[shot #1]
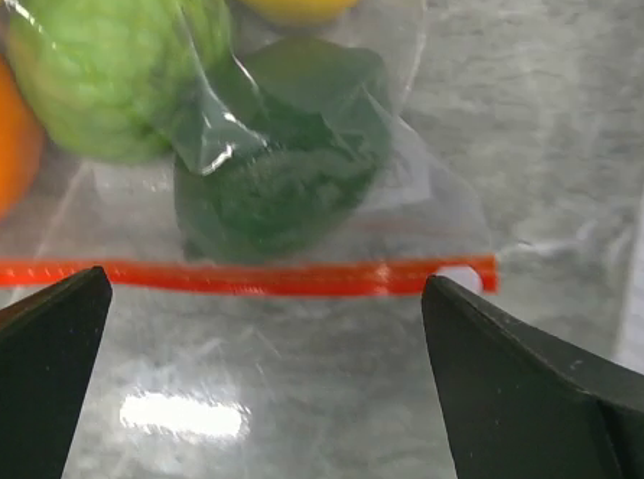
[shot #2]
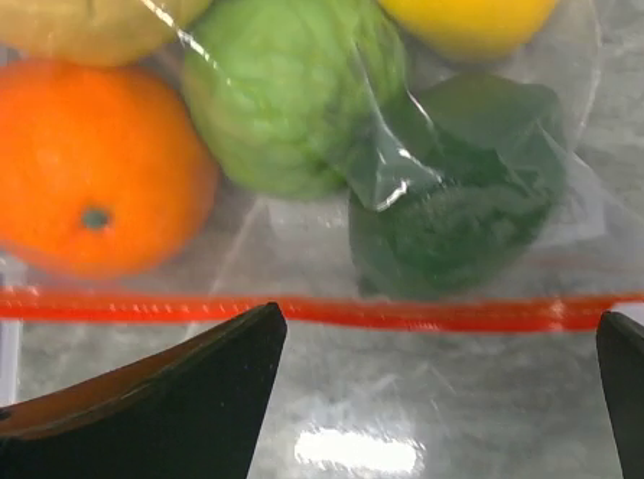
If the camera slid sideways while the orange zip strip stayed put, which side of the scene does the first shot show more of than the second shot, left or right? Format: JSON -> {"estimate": "right"}
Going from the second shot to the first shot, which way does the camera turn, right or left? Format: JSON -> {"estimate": "right"}
